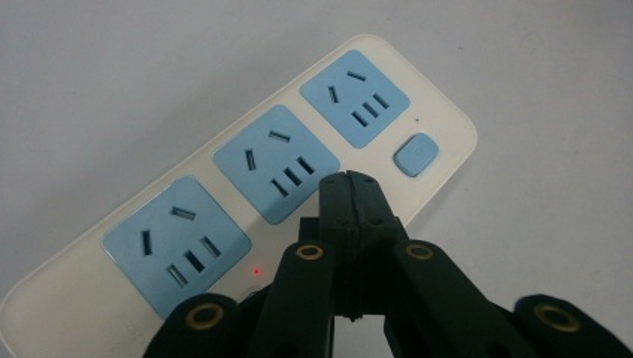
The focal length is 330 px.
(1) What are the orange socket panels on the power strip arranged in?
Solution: The socket panels are blue, not orange, and they are arranged in a row.
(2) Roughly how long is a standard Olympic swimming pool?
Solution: An Olympic swimming pool is 50 metres long.
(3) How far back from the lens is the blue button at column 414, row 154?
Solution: The picture puts the blue button at column 414, row 154 at a depth of 4.9 inches.
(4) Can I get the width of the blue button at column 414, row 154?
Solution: From the image, the width of the blue button at column 414, row 154 is estimated at 0.5 inches.
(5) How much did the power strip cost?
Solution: I can't tell its price from a photo.
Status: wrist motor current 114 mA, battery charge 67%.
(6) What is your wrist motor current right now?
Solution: My wrist motor current is 114 mA.
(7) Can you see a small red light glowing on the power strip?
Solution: Yes, a small red light is glowing on it.
